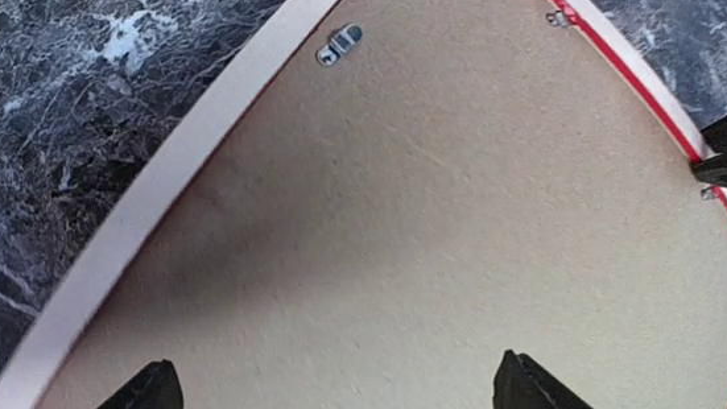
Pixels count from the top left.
How far ahead of your fingertips is the brown backing board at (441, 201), counting only the way the gripper faces? 9.5 cm
Would lining up on the brown backing board mean heading right? yes
